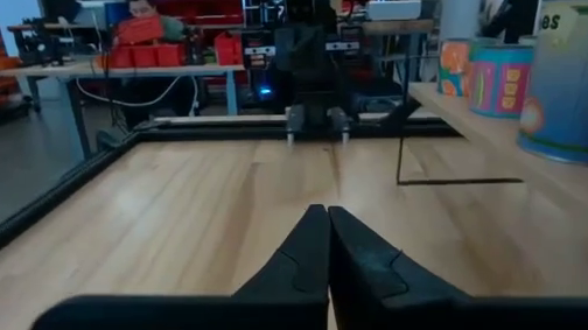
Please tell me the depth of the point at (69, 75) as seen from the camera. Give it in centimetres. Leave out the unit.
227.6
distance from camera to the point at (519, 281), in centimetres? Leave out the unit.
35.0
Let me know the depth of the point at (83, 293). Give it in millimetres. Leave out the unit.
354
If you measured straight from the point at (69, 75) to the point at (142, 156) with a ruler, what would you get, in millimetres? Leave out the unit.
1994
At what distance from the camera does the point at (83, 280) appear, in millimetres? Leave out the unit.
370
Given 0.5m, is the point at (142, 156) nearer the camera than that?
no
